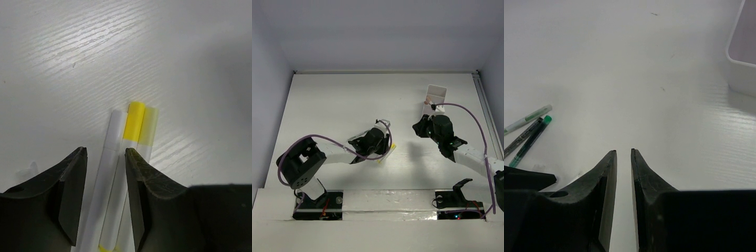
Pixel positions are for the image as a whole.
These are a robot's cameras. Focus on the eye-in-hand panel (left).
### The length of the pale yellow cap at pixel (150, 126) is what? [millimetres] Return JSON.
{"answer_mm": 31}

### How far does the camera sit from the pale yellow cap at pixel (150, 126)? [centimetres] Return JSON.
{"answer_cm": 16.5}

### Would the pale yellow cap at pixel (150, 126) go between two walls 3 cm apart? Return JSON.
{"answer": true}

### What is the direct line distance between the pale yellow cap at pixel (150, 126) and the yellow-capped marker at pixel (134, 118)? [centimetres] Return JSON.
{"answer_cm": 1.5}

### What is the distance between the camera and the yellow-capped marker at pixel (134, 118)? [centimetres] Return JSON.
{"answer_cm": 16.2}

